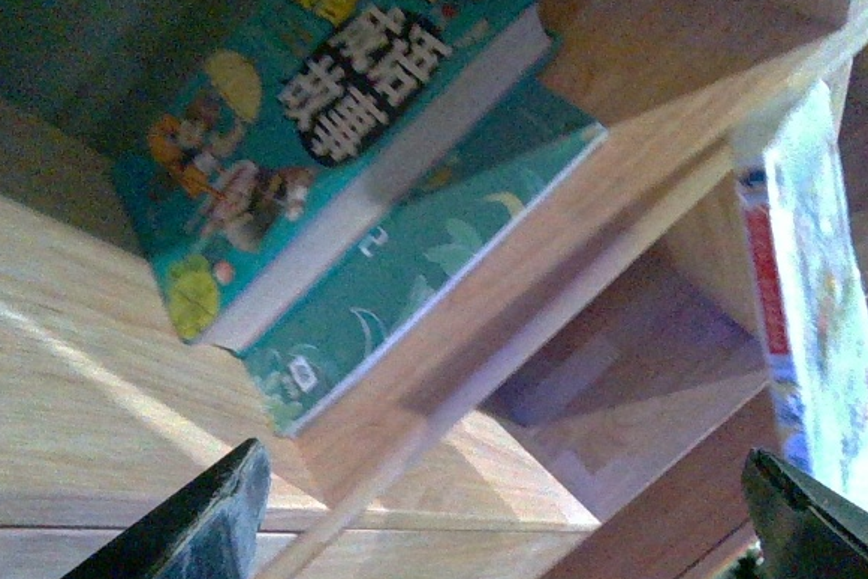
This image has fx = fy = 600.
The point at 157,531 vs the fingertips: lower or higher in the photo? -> lower
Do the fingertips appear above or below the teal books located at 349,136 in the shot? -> below
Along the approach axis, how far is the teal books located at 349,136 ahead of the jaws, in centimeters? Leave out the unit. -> 23.3
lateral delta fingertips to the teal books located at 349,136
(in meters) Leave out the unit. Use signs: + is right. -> -0.059
